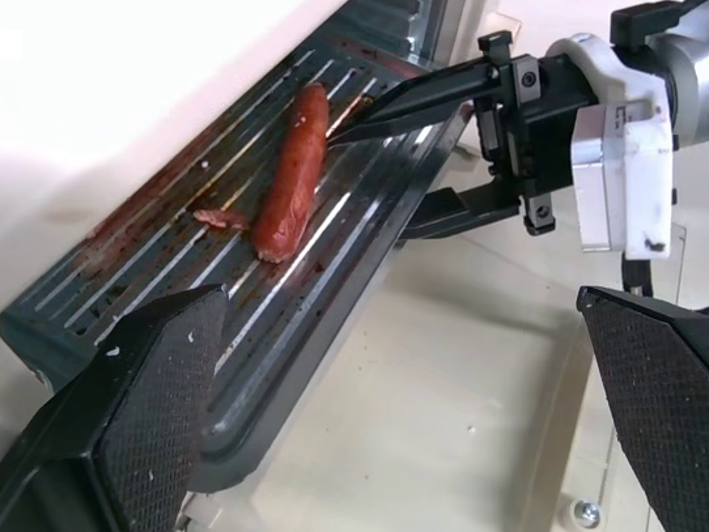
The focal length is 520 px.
Along the viewing direction, how far away is the sausage tray at (264, 286)? A rough figure will do.
approx. 20cm
Say the depth of the surface at (189, 54). A rough figure will do.
approx. 10cm
Depth to the surface at (678, 118), please. A rough figure will do.
approx. 20cm
Is it the case that the surface at (115, 118) lies farther from the camera than the surface at (572, 506)? Yes or no?
no
Estimate the distance from the camera to the surface at (670, 178). A rough figure will do.
approx. 15cm
From the camera, how far is the surface at (671, 115)? A rough figure will do.
approx. 20cm
What's the depth of the surface at (216, 314) in this frame? A rough figure will do.
approx. 10cm
How much distance lies between the surface at (670, 178) and the surface at (115, 118), point to point? A rough figure will do.
approx. 15cm
